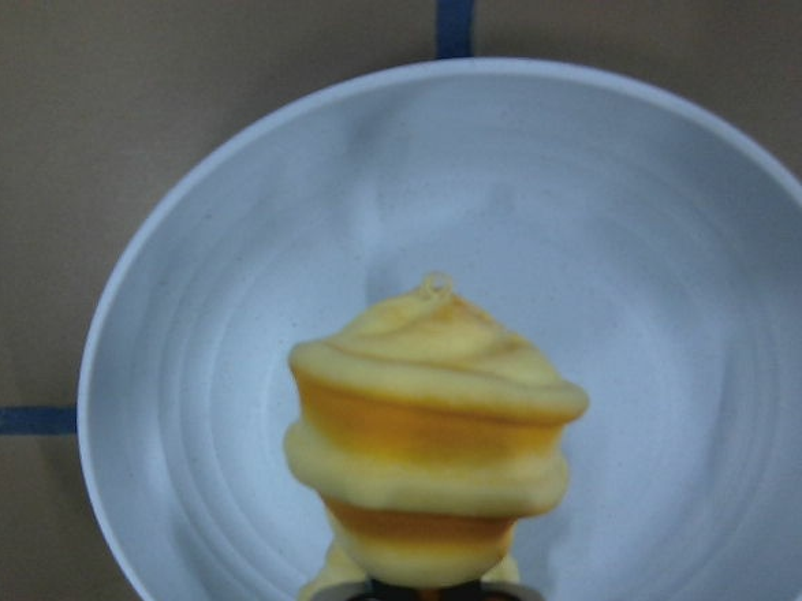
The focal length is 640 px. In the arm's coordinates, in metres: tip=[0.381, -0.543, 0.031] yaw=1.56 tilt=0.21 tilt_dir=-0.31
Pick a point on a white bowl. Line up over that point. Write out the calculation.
White bowl: at (615, 221)
Where the gripper would land: (413, 478)
Error right in the picture ≈ 0.051 m
Error up in the picture ≈ 0.079 m
Picture right, in the arm's axes = (cos(yaw), sin(yaw)) = (cos(1.56), sin(1.56)) = (0.011, 1.000)
Picture up, in the arm's axes = (-sin(yaw), cos(yaw)) = (-1.000, 0.011)
Move = error right · picture right + error up · picture up = 0.051 · (0.011, 1.000) + 0.079 · (-1.000, 0.011) = (-0.078, 0.052) m
Target = tip + move = (0.381, -0.543) + (-0.078, 0.052) = (0.303, -0.491) m
Distance to move = √((-0.078)² + 0.052²) = 0.094 m
Lined up to begin with (within 0.02 m)? 0.094 ≥ 0.02, so no
